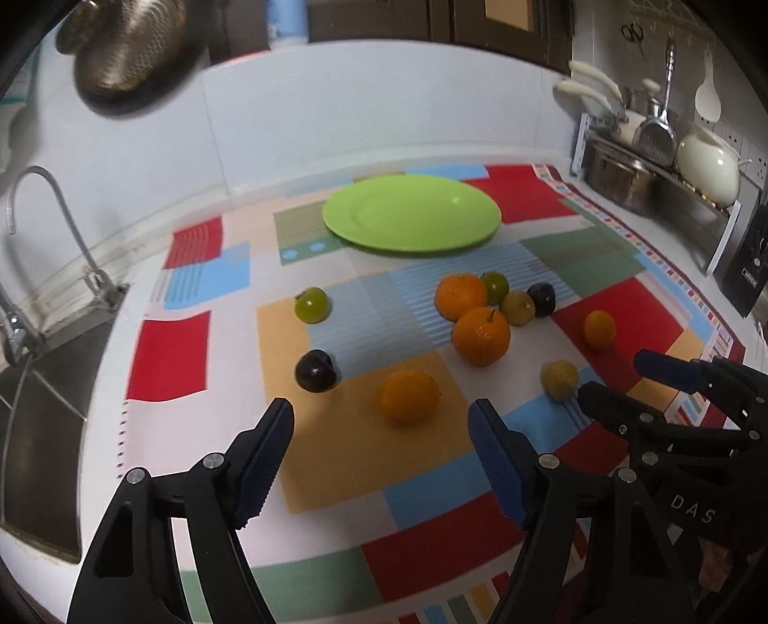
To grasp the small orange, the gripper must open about 3.8 cm.
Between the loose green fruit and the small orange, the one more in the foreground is the small orange.
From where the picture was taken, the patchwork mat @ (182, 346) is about 22.1 cm away.
